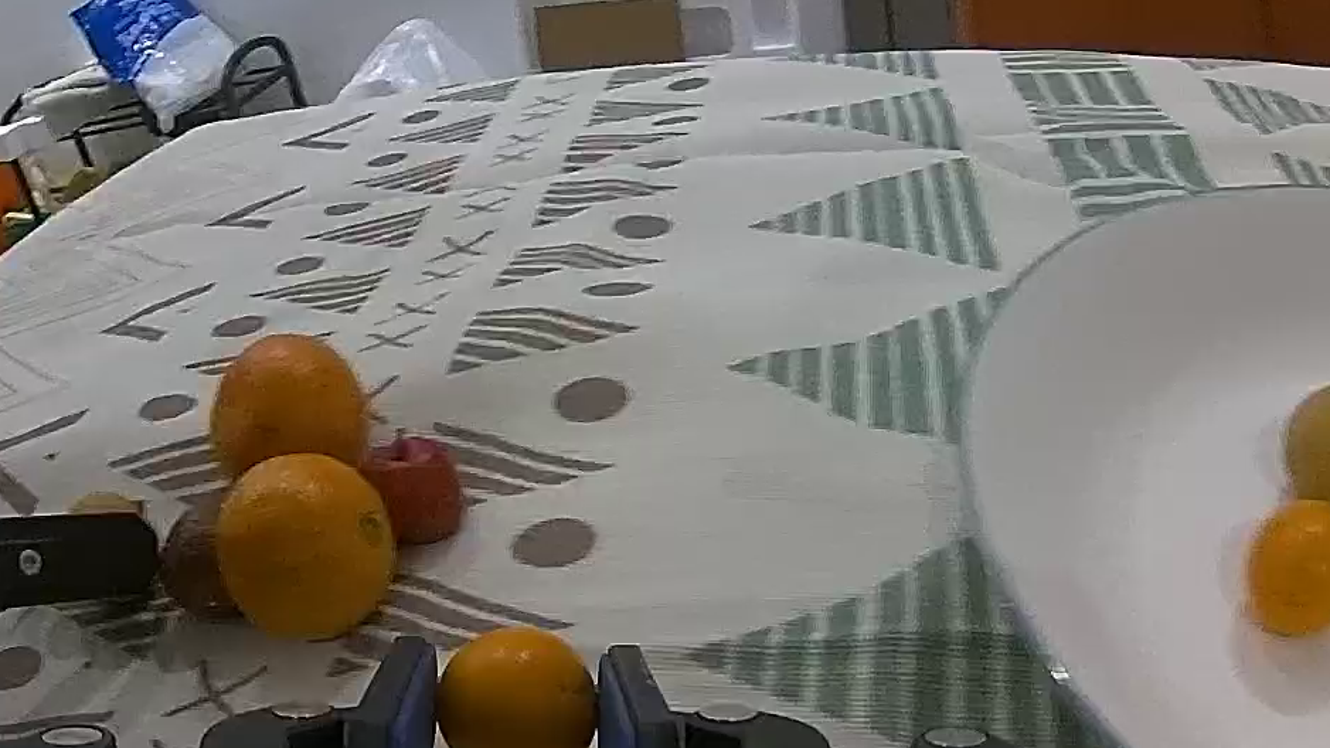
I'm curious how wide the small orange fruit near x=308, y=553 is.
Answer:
~37 mm
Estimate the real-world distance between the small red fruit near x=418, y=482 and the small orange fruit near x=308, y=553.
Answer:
~37 mm
